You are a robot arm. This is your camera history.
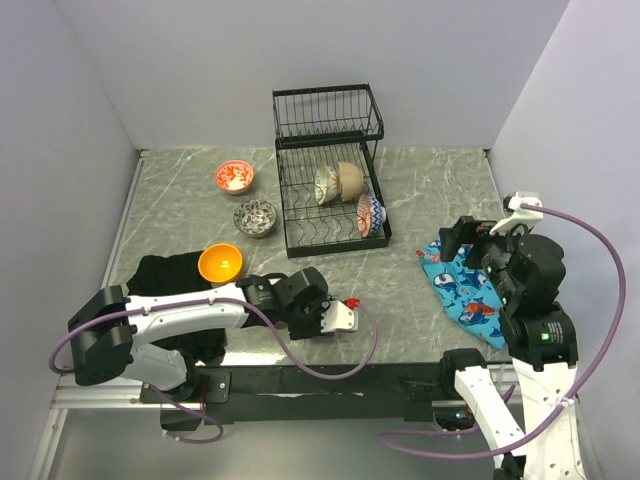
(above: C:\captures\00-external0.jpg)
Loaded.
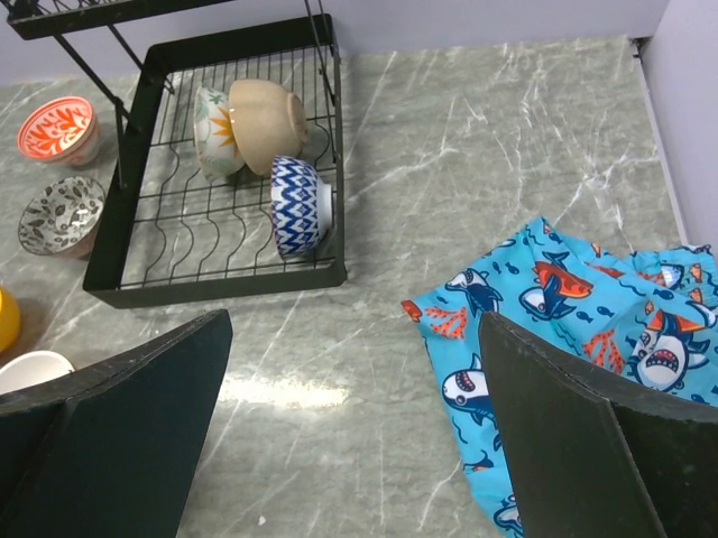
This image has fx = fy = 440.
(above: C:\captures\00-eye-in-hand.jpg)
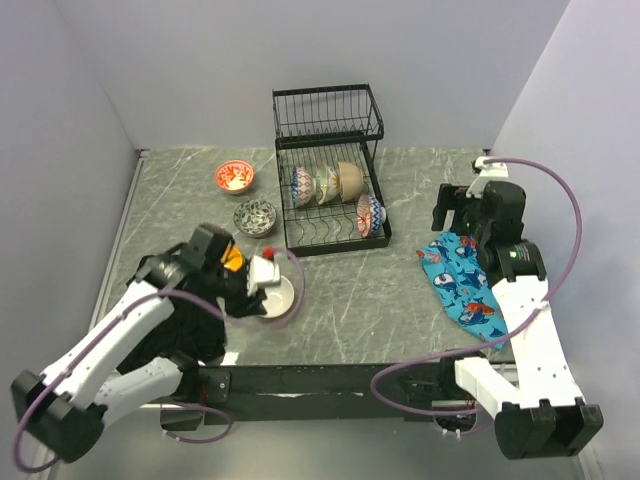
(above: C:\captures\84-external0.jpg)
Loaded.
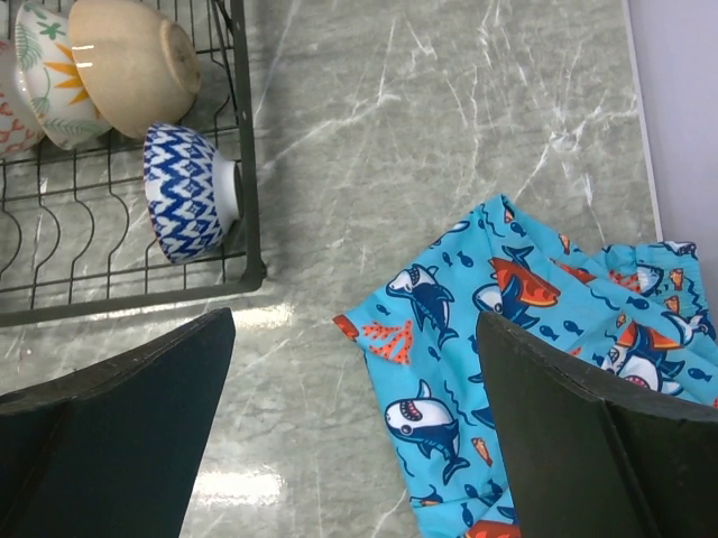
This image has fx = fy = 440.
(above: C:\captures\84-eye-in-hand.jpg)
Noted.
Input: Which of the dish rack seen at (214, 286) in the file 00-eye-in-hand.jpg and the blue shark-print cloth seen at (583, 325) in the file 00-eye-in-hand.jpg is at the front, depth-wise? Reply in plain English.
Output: In the comparison between the dish rack seen at (214, 286) in the file 00-eye-in-hand.jpg and the blue shark-print cloth seen at (583, 325) in the file 00-eye-in-hand.jpg, the closer to the camera is the blue shark-print cloth.
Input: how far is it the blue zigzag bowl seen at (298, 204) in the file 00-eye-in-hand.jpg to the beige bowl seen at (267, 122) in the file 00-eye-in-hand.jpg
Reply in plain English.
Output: A string stretched from the blue zigzag bowl seen at (298, 204) in the file 00-eye-in-hand.jpg to the beige bowl seen at (267, 122) in the file 00-eye-in-hand.jpg would measure 4.9 inches.
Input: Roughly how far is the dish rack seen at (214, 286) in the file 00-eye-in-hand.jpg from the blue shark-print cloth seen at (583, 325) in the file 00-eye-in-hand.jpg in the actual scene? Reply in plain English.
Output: The direct distance between the dish rack seen at (214, 286) in the file 00-eye-in-hand.jpg and the blue shark-print cloth seen at (583, 325) in the file 00-eye-in-hand.jpg works out to 14.5 inches.
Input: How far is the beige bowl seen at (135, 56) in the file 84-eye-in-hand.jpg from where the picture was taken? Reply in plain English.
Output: The z-distance from the camera to the beige bowl seen at (135, 56) in the file 84-eye-in-hand.jpg is 13.6 inches.
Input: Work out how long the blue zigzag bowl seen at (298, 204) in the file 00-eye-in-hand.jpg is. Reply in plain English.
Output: The estimated length of the blue zigzag bowl seen at (298, 204) in the file 00-eye-in-hand.jpg is 4.0 inches.
